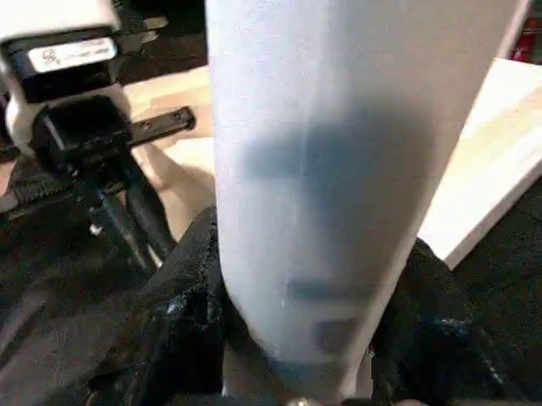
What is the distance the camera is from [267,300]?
6.3cm

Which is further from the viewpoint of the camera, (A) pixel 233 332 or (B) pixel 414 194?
(A) pixel 233 332

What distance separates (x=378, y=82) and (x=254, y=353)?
0.201 ft

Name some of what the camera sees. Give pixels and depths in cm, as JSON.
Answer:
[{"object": "tube", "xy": [340, 170], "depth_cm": 4.6}]

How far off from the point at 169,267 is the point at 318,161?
0.043 meters

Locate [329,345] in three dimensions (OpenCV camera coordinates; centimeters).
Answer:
(1.2, 3.0, 6.9)

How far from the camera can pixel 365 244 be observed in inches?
2.15

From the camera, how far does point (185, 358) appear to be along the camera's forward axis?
6.1 centimetres

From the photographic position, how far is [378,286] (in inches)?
2.46

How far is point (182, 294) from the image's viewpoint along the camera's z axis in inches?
2.48

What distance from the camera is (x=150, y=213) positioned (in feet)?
0.566

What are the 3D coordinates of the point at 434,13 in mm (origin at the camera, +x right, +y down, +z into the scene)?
(18, -21, 36)

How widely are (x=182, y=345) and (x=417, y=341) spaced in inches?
1.78

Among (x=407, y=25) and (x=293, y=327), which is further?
(x=293, y=327)

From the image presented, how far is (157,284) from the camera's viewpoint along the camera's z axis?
0.220 ft

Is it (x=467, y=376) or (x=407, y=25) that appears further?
(x=467, y=376)

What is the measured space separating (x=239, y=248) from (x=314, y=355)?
0.031 m

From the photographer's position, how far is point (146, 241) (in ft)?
0.553
